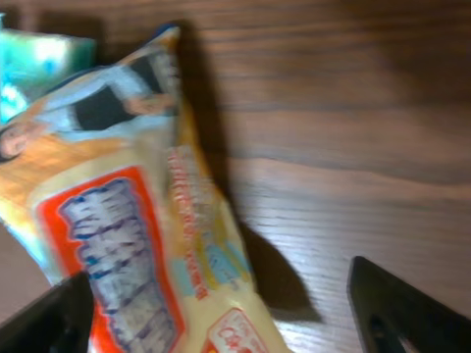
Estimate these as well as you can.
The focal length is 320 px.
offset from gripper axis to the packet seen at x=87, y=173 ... left 4.8 centimeters, up 2.0 centimeters
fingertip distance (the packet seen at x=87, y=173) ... 6.6 centimeters
